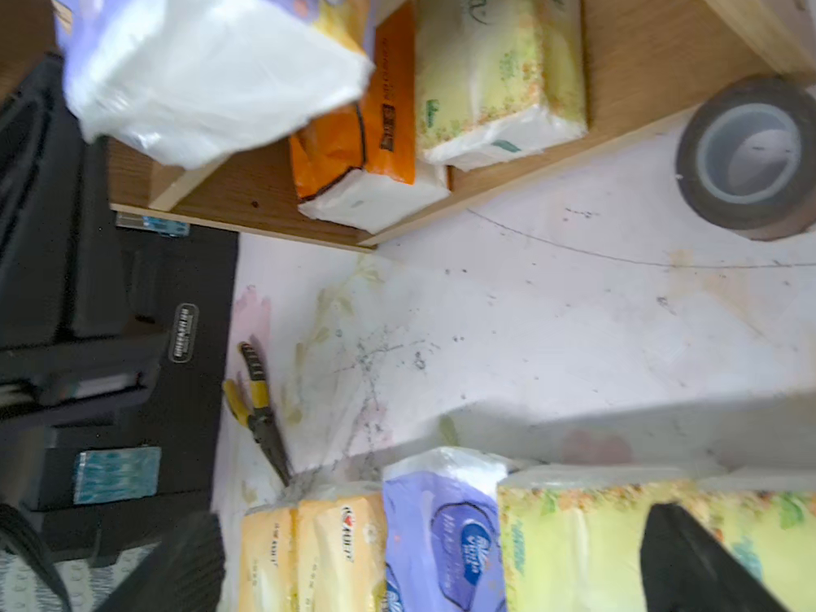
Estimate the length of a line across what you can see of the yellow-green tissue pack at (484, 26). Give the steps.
Physical size ~ 9.3 cm
Opposite edges: (416, 30), (580, 21)
Size in the image = sqrt((580 - 416)**2 + (30 - 21)**2) = 164 px
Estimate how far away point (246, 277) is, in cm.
64.2
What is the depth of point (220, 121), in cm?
14.4
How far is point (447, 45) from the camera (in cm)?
30.3
